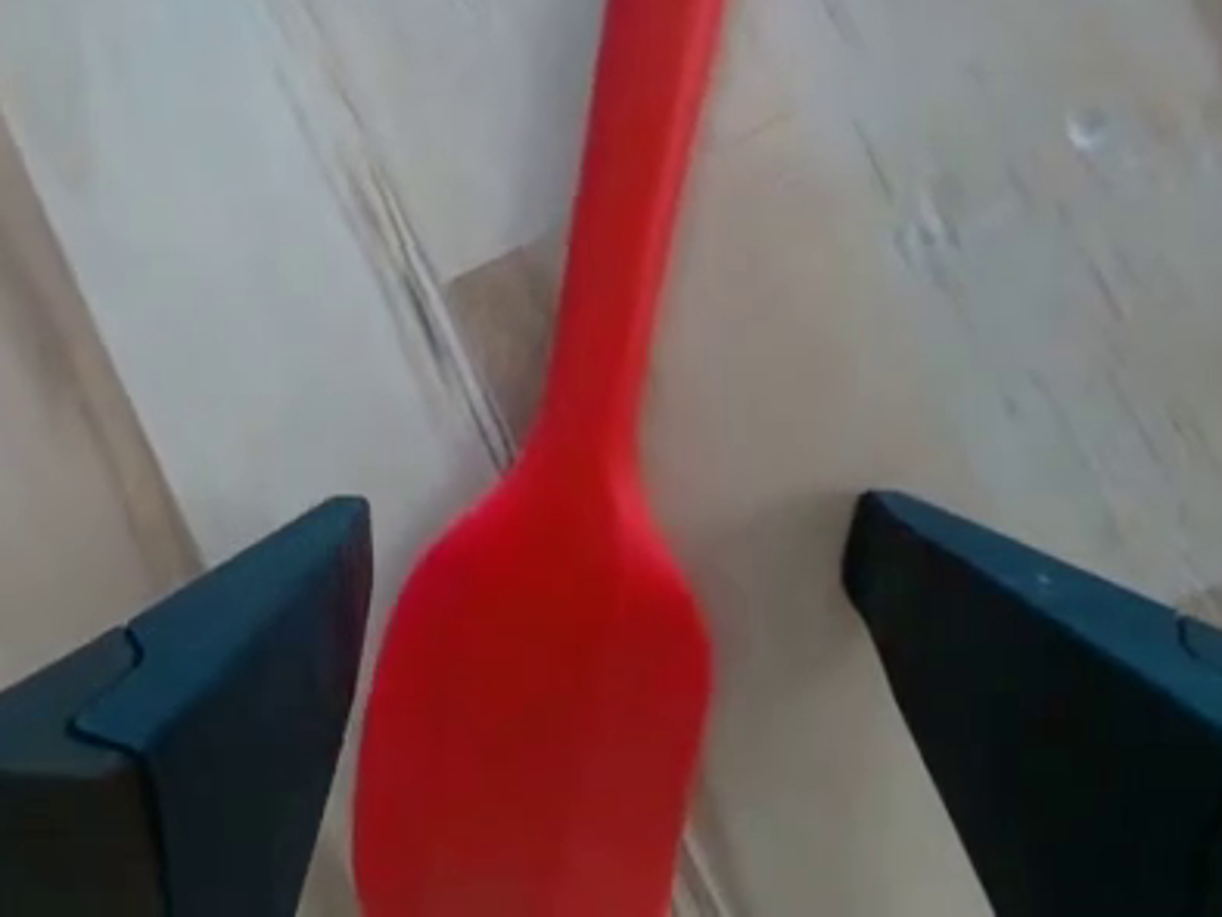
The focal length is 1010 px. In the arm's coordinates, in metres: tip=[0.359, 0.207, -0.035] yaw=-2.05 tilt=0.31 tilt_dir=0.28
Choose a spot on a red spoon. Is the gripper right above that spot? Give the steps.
Red spoon: pixel (570, 573)
Going straight down, the gripper lands at: (639, 529)
Gap right in the picture ≈ -0.006 m
Gap up in the picture ≈ -0.003 m
Picture right, in the arm's axes = (cos(yaw), sin(yaw)) = (cos(-2.05), sin(-2.05)) = (-0.461, -0.887)
Picture up, in the arm's axes = (-sin(yaw), cos(yaw)) = (0.887, -0.461)
Move = gap right × picture right + gap up × picture up = -0.006 × (-0.461, -0.887) + (-0.003) × (0.887, -0.461) = (0.000, 0.007) m
Target = tip + move = (0.359, 0.207) + (0.000, 0.007) = (0.359, 0.214) m
Distance to move = √(0.000² + 0.007²) = 0.007 m
Lined up (within 0.02 m)? 0.007 < 0.02, so yes
